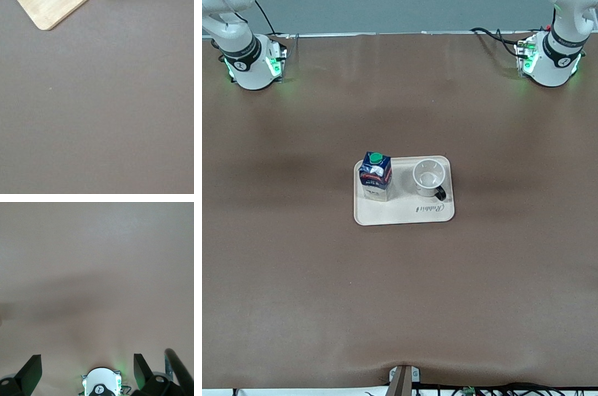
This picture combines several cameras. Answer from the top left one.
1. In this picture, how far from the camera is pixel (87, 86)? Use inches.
25.1 inches
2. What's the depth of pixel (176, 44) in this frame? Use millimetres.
593 millimetres
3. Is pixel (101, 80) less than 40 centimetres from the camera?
no
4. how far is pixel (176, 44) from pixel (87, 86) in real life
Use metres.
0.156 metres
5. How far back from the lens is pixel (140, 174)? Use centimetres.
62.9 centimetres
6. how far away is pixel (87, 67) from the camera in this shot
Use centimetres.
63.4 centimetres
